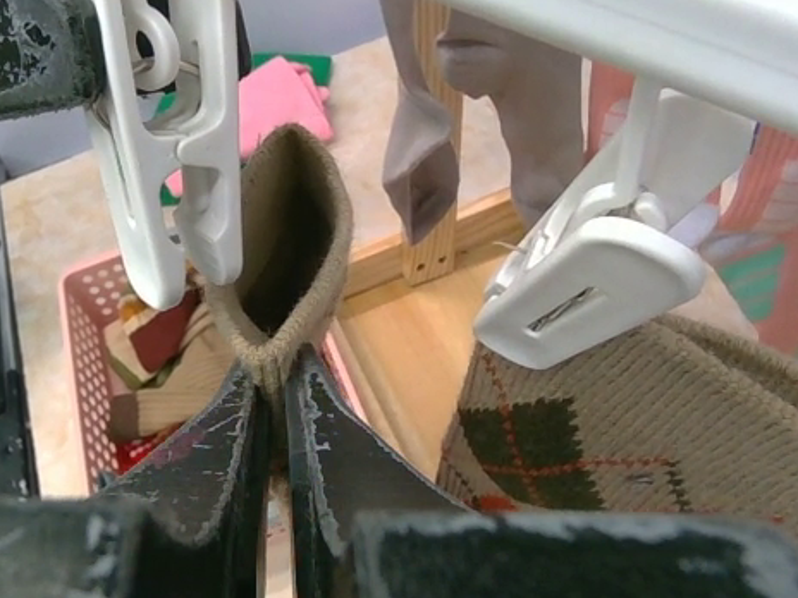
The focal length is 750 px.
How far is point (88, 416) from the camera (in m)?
0.590
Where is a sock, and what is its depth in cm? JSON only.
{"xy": [776, 243], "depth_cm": 44.8}
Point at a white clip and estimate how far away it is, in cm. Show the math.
Location: (599, 272)
Endpoints: (563, 193), (697, 291)
Span in the image = √((697 - 563)² + (291 - 193)²) = 166 px
Physical span ≈ 2.4 cm
Distance from the camera = focal length · physical span / span in the image = 750 · 2.4 / 166 = 10.8 cm
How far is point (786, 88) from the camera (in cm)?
7.5
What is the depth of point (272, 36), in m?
0.977
